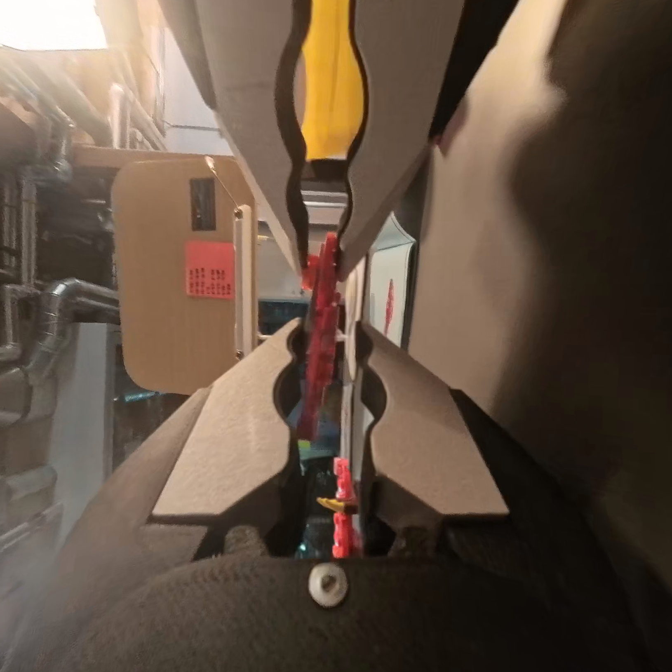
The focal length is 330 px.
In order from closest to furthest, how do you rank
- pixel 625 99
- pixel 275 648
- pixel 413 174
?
pixel 275 648
pixel 625 99
pixel 413 174

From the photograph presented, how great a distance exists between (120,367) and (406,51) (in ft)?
14.15

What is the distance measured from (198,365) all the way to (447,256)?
1.467 ft

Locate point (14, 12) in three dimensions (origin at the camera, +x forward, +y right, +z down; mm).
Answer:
(598, -545, -541)

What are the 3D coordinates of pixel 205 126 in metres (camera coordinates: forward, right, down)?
(4.869, -1.835, -2.894)

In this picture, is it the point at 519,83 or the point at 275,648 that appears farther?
the point at 519,83

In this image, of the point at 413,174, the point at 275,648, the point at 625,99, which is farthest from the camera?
the point at 413,174

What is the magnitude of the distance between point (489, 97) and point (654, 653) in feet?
0.54

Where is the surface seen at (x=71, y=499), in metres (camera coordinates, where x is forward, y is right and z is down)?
(2.591, -2.157, 1.348)

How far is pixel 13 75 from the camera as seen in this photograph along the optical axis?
2213 mm

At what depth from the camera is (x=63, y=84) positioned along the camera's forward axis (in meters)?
2.58

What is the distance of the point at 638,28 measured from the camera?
0.07 m

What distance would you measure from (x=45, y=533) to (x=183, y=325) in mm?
3357

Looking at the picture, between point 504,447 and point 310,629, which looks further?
point 504,447

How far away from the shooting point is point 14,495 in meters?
2.21

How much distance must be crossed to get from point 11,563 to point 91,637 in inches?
154.18

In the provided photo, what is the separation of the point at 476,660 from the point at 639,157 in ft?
0.30

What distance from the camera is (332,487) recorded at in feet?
12.50

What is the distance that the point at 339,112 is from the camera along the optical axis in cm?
39.9

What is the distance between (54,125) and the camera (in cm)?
266.1

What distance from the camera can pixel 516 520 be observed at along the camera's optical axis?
0.06 meters

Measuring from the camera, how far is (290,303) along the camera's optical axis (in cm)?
439.4

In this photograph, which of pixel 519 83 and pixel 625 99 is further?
pixel 519 83
